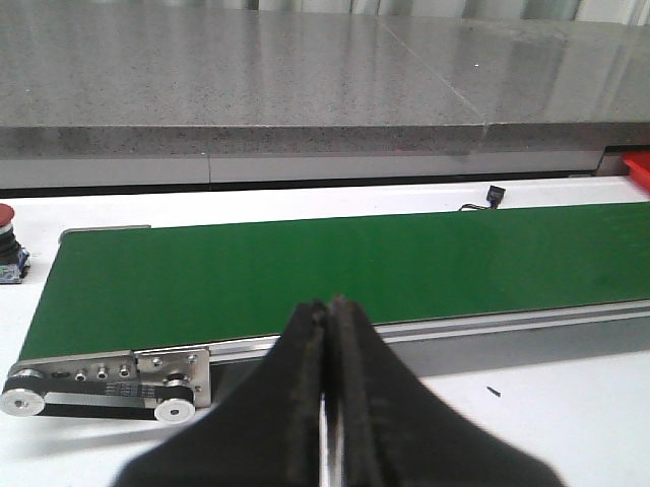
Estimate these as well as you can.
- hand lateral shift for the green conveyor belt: Left by 15 cm.
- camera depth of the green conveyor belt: 41 cm.
